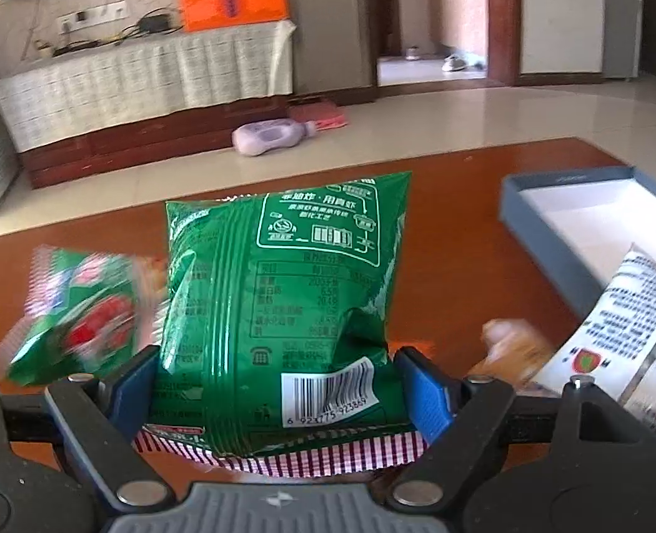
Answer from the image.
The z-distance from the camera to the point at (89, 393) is ten centimetres.
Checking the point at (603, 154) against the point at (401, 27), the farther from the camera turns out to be the point at (401, 27).
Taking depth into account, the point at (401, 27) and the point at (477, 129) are one hundred ninety-six centimetres apart.
